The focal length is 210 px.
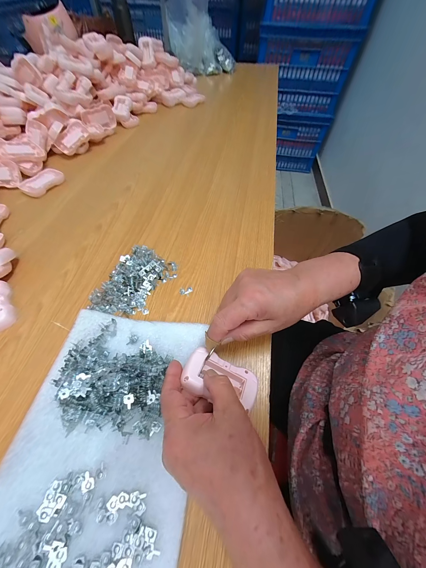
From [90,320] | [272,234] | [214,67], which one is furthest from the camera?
[214,67]

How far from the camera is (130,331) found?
0.29m

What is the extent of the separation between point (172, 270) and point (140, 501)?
0.28 metres

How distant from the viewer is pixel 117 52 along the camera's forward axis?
72.7 cm

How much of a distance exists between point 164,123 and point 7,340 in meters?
0.83

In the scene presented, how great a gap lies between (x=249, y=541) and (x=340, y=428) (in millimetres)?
165

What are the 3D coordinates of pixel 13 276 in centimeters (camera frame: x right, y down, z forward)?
(-32.7, -1.2, 35.0)

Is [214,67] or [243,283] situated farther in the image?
[214,67]

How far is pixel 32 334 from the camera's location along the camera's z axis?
29.7 cm

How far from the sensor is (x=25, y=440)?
0.734ft

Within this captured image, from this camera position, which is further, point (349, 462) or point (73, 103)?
point (73, 103)

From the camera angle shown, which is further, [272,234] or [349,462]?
[272,234]

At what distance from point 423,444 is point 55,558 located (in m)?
0.32

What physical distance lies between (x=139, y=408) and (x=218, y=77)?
4.301 ft

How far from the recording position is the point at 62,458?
21.6cm

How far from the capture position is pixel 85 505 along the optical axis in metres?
0.20

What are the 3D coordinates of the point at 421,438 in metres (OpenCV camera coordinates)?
(0.171, 0.127, 0.176)

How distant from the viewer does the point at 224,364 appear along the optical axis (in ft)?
0.83

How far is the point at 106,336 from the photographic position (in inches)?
11.13

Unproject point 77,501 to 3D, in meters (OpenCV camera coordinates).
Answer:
(-0.126, 0.202, 0.198)

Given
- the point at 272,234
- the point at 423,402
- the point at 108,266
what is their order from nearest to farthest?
the point at 423,402
the point at 108,266
the point at 272,234

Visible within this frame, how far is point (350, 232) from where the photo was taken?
961 millimetres

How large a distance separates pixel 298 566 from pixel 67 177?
2.310ft
